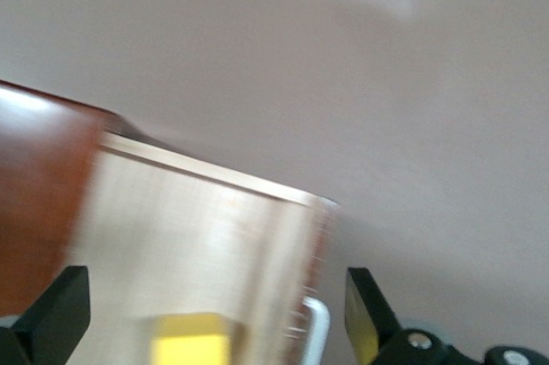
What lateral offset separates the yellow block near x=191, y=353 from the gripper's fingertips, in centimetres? 2.9 cm to the left
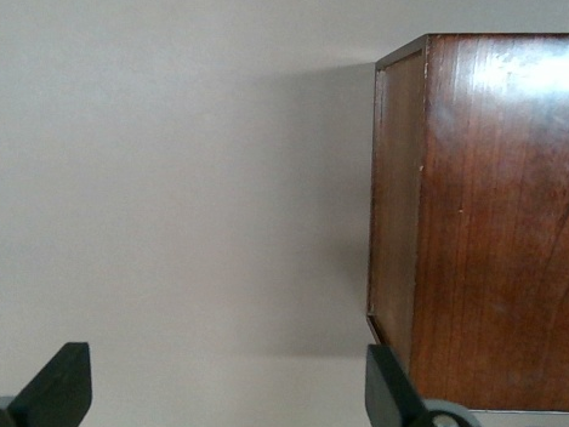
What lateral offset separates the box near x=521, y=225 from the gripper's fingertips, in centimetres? 24.2 cm to the right
